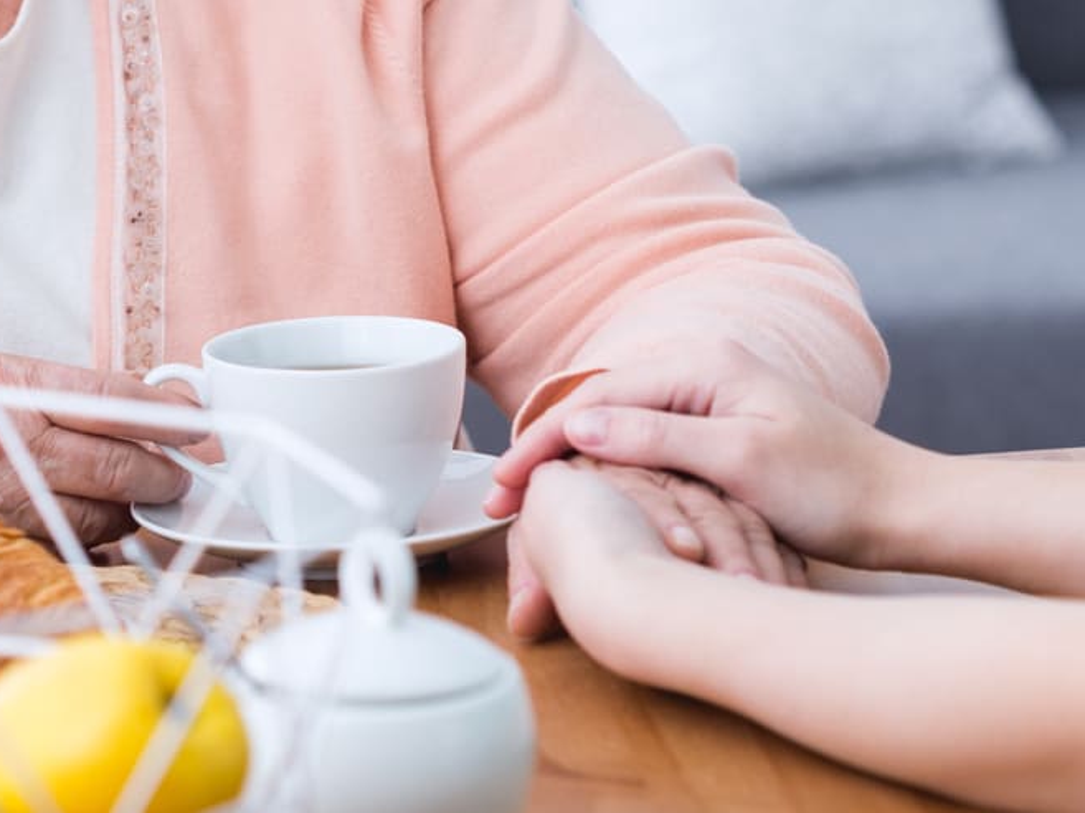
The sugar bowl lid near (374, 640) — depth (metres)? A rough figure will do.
0.85 metres
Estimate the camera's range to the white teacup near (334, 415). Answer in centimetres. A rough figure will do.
119 centimetres
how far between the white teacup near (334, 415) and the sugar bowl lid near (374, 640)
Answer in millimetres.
344 millimetres
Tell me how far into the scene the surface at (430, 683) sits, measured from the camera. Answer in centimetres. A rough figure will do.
85 centimetres
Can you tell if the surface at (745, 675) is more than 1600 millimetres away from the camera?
No
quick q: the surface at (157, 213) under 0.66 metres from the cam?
No
